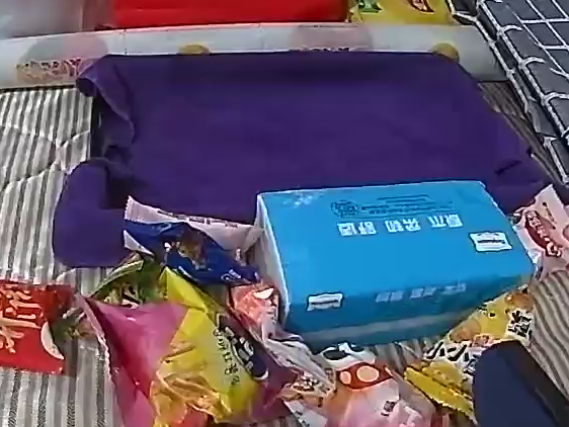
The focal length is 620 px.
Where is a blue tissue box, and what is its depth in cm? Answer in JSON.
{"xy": [368, 266], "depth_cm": 32.3}
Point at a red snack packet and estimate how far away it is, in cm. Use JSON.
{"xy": [13, 334], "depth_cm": 32.4}
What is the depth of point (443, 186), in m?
0.38
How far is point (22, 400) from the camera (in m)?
0.31
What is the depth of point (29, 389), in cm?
31.9
